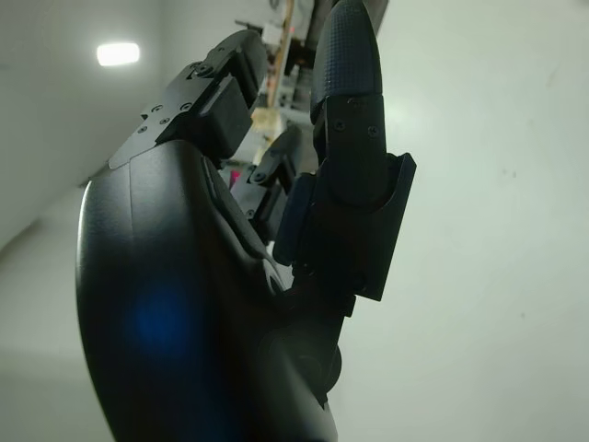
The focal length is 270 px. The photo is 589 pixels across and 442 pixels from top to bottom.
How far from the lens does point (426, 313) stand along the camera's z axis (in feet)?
0.965

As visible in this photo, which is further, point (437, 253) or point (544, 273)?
point (437, 253)

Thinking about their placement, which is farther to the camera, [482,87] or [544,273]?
[482,87]

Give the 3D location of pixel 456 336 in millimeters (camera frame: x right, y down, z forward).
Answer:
(155, 112, 249)

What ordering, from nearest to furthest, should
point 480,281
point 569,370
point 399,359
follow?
point 569,370, point 480,281, point 399,359

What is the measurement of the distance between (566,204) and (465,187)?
3.56 inches

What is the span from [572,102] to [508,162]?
5.6 cm

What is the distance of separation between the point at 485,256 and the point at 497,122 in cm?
11.6

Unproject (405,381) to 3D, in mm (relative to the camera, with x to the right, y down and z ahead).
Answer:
(137, 195, 316)

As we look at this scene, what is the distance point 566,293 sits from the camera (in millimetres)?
167

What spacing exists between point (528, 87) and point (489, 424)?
0.263 m

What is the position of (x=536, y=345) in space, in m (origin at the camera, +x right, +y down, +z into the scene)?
(0.168, 0.089, 0.181)

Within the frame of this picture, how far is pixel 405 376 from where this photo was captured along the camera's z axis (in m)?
0.317

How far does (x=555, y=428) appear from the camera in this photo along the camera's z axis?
15.8cm

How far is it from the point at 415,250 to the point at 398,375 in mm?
154

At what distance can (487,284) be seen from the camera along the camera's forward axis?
0.225m

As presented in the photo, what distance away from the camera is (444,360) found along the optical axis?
0.261 metres

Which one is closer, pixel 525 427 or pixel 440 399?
pixel 525 427

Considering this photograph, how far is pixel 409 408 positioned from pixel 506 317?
172 mm

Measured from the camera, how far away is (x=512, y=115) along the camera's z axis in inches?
8.66

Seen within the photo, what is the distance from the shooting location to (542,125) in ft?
0.639

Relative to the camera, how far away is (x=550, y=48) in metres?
0.192

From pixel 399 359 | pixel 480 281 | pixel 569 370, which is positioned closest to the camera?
pixel 569 370
